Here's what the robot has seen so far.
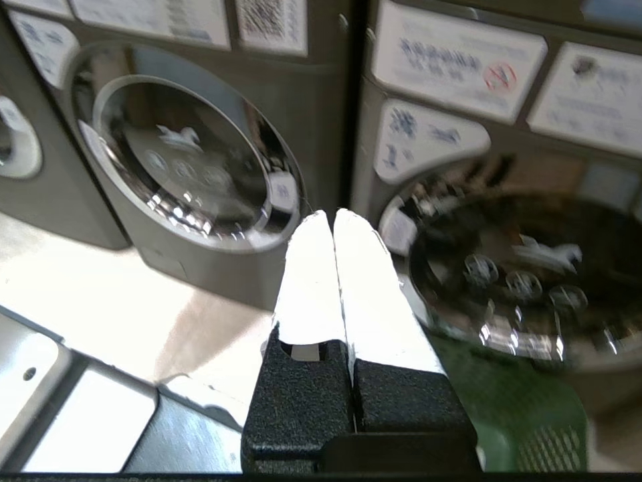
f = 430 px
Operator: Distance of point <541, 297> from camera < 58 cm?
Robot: No
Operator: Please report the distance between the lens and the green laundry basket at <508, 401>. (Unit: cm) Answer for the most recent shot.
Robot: About 106.4 cm
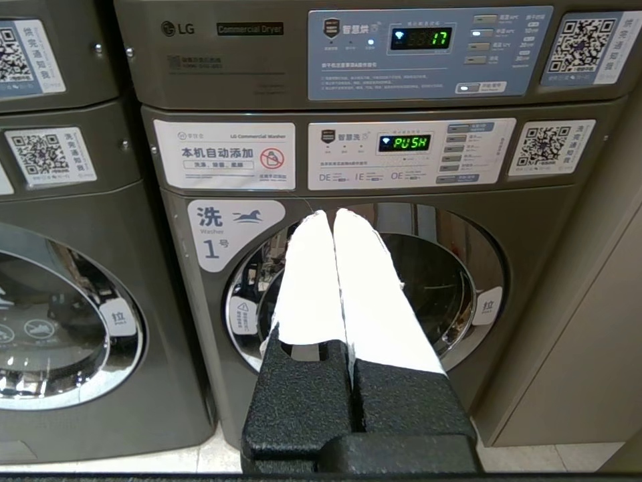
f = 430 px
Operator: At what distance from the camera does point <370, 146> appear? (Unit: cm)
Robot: About 59.2 cm
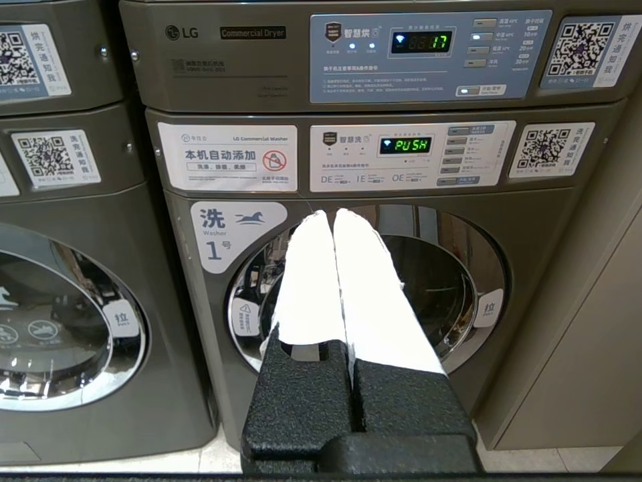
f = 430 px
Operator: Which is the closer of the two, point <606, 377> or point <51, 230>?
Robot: Point <51, 230>
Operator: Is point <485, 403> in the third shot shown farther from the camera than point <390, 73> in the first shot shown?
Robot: Yes
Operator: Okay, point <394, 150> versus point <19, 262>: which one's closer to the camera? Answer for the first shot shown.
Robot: Point <394, 150>
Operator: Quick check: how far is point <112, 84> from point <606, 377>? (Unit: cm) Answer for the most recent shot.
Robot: About 117.7 cm
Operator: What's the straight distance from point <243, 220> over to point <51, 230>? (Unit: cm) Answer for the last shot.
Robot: About 31.0 cm
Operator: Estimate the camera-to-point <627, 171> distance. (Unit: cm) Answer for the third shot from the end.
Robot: About 54.0 cm
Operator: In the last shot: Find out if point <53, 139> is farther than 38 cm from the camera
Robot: Yes
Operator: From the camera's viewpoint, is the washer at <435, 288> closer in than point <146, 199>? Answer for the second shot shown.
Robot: No
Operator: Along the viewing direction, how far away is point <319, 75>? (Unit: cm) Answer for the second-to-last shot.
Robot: About 52.4 cm
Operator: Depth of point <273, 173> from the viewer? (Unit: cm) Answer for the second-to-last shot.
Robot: About 61.2 cm
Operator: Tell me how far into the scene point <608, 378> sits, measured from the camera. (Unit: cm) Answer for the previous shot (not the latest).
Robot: About 105.1 cm
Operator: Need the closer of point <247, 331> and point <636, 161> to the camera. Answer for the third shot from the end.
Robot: Point <636, 161>
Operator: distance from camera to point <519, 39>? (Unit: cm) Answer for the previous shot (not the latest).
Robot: About 51.7 cm
